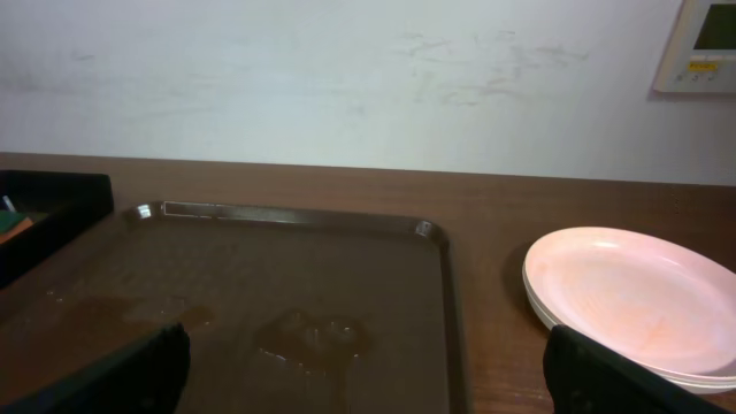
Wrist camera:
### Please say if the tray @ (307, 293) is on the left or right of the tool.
left

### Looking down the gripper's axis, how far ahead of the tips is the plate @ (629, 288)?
8.8 inches

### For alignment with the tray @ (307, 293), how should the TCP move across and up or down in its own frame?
left 2.2 inches; down 6.1 inches

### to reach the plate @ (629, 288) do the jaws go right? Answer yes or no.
yes

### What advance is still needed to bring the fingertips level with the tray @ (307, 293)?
8.6 inches

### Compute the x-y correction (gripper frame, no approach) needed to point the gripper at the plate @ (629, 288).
right 10.1 inches; down 6.0 inches

